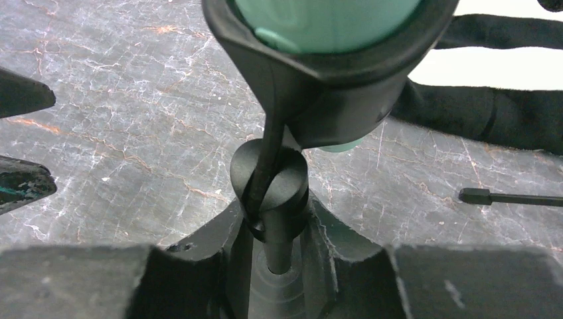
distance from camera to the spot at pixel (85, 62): 0.328 meters.
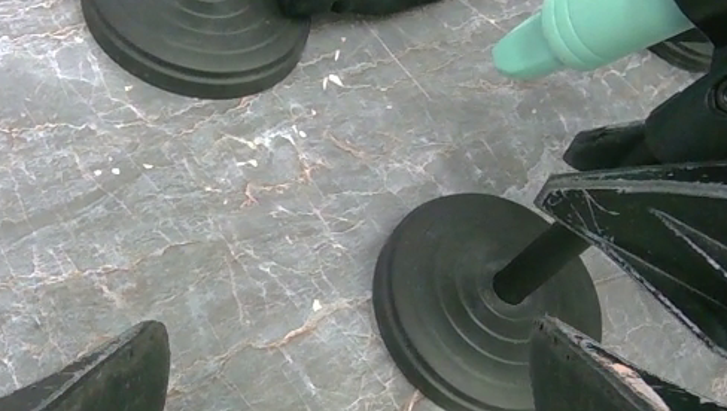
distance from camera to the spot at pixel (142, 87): 0.301 meters.
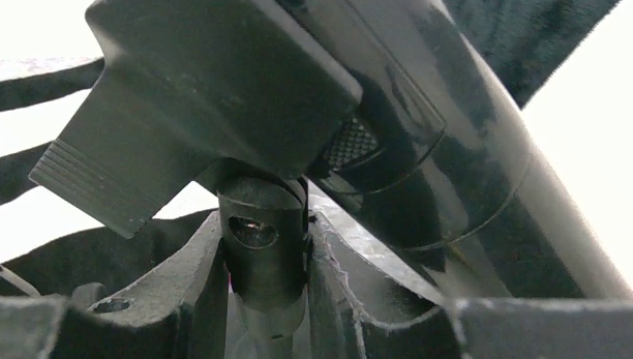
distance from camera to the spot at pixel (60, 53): 0.499 meters.
